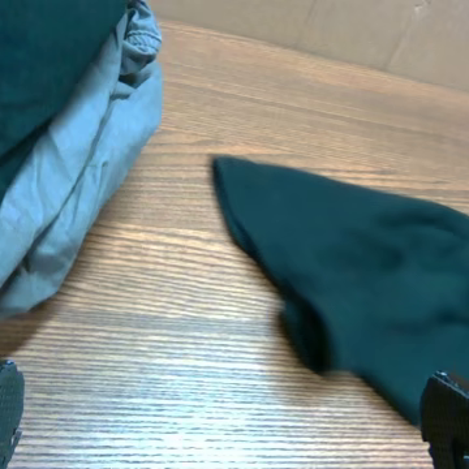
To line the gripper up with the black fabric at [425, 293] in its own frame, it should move 152 millimeters to the right and 108 millimeters down.
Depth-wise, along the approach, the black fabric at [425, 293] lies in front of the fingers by 197 millimeters.
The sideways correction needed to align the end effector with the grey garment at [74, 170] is 67 millimeters to the left.
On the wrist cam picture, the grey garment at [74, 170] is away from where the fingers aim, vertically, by 15 millimeters up.
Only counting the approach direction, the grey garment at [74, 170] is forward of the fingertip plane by 114 millimeters.
